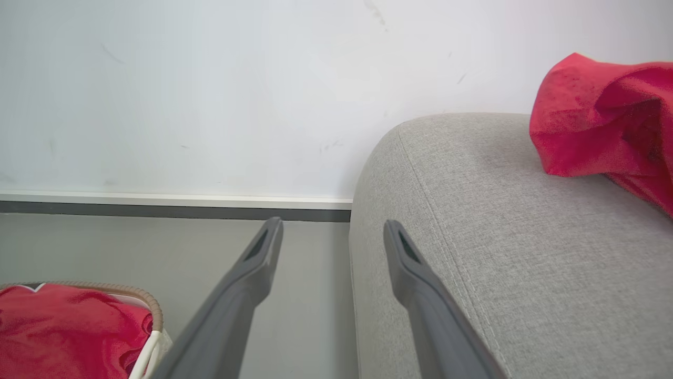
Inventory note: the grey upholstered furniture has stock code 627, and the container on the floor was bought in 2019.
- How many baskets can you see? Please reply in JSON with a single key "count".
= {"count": 1}
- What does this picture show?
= It shows a robot gripper in front of grey upholstered furniture with a red cloth on it, and a container of red fabric on the floor nearby.
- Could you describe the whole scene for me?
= A rounded piece of furniture upholstered in grey fabric stands on a grey floor against a white, slightly scuffed wall, with a crumpled red cloth lying on top of it. At the lower left is a container with a rope-like rim holding more red fabric. Two dark gripper fingers reach in from the bottom of the view.
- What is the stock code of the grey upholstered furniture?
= The grey upholstered furniture has stock code 627.
- Which has the larger depth value, the pale wall @ x=210, y=95 or the point at x=511, y=351?
= pale wall @ x=210, y=95
